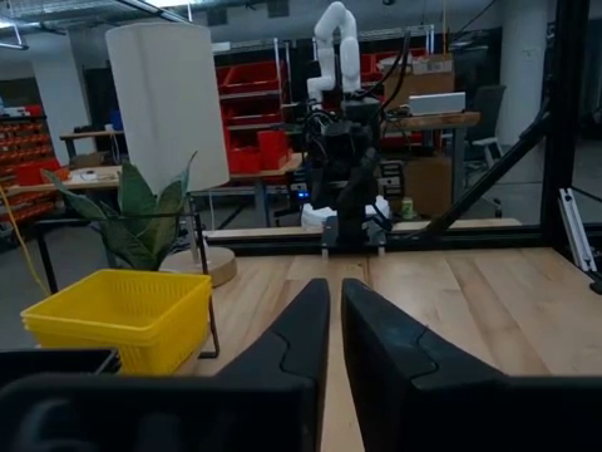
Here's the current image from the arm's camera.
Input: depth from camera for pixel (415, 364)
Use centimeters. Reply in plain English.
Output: From where the picture was taken, pixel (415, 364) is about 6.3 centimeters away.
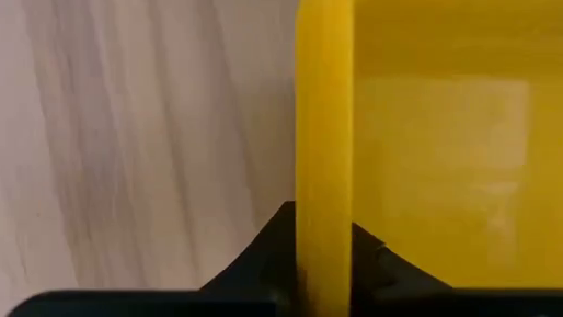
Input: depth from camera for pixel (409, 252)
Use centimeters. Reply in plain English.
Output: From where the picture was taken, pixel (409, 252) is about 14.9 centimeters away.
